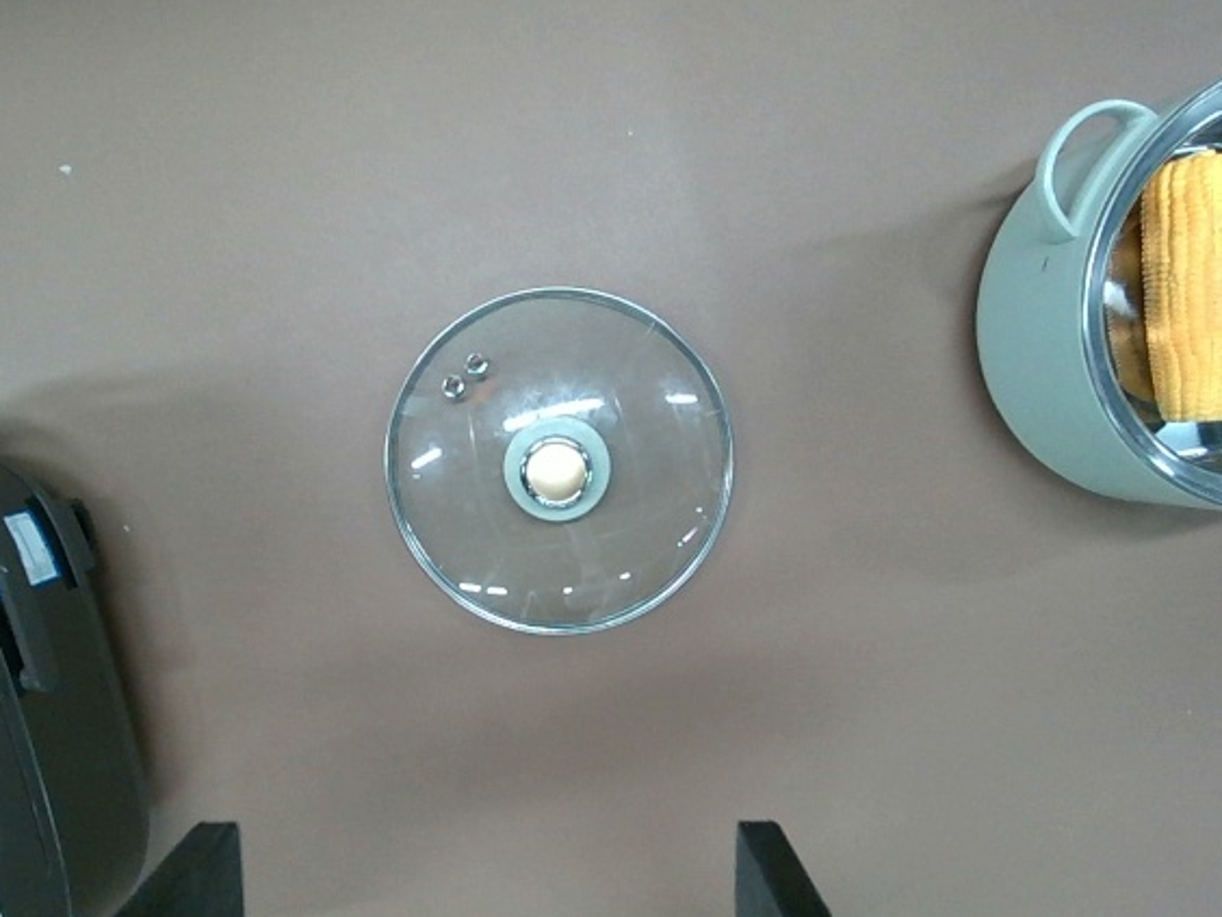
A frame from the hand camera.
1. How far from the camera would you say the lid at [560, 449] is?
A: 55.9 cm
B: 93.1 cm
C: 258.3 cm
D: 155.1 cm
A
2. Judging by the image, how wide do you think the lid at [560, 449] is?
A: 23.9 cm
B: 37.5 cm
A
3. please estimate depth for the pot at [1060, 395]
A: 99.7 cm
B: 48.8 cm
B
